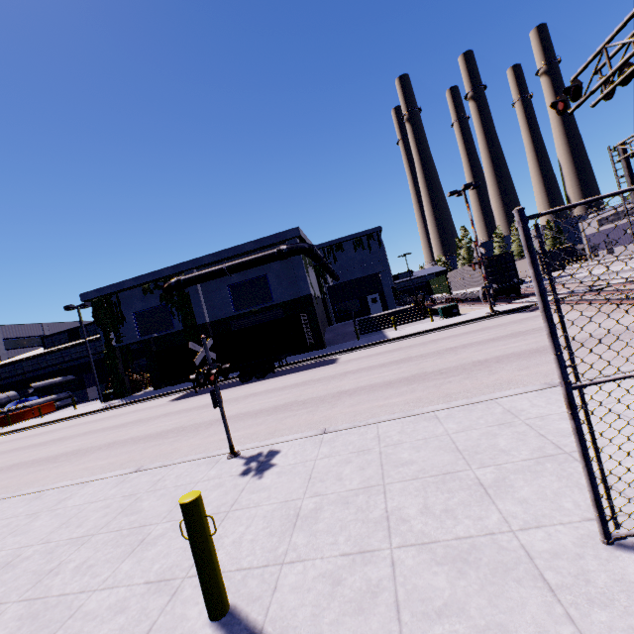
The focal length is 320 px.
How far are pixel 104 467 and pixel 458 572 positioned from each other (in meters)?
11.2

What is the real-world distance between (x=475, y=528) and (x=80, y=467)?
12745 mm

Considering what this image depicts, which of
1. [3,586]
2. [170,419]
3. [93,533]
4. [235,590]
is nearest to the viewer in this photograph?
[235,590]

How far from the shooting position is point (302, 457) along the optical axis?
6.36 metres

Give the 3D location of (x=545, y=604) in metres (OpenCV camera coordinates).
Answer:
(1.78, 2.24, 2.47)

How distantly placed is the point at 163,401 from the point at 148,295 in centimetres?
1254

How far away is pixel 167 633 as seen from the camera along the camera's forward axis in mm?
3094

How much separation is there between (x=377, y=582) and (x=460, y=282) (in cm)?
3623

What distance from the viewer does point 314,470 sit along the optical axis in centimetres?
568

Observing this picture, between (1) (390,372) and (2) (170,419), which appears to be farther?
(2) (170,419)

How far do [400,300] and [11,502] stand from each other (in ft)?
139

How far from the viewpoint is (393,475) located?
4.83 meters

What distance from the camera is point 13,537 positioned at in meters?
6.14

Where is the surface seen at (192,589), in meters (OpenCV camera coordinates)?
(-1.40, 3.08, 3.58)

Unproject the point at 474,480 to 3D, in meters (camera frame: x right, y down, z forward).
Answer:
(2.08, 2.18, 4.21)

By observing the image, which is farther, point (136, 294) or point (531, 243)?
point (136, 294)

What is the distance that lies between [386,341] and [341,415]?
13.9m

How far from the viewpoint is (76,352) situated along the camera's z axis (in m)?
42.2

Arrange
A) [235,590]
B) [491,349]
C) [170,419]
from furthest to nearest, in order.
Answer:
1. [170,419]
2. [491,349]
3. [235,590]

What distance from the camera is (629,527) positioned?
294 cm

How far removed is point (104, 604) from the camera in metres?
3.70

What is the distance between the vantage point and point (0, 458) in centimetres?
1677

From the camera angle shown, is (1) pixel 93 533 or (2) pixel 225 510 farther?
(1) pixel 93 533
